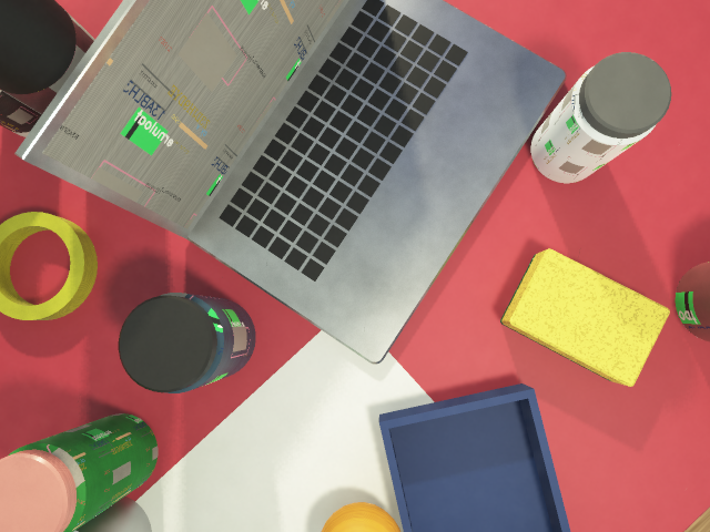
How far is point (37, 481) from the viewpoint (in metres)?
0.362

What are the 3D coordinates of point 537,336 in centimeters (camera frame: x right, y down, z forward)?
(15.5, 6.0, 46.3)

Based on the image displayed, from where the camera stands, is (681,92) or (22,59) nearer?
(22,59)

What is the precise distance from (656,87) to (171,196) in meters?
0.381

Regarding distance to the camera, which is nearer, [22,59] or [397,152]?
[22,59]

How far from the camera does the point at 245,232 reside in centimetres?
51.1

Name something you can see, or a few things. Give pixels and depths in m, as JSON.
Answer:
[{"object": "jar", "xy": [601, 116], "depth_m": 0.381}, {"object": "laptop", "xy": [302, 141], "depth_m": 0.518}]

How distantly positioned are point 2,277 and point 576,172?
0.543 meters

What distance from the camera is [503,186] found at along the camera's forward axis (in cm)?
51.7

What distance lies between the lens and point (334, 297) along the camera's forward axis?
0.502 meters

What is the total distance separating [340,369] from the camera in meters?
0.507

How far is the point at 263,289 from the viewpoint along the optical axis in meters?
0.507

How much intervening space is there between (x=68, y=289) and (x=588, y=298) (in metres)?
0.468

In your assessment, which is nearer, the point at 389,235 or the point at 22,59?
the point at 22,59

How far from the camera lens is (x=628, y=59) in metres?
0.384

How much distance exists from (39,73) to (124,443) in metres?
0.294

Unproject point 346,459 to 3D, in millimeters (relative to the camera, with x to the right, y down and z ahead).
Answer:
(-8, 178, 499)

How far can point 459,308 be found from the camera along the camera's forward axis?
508 mm
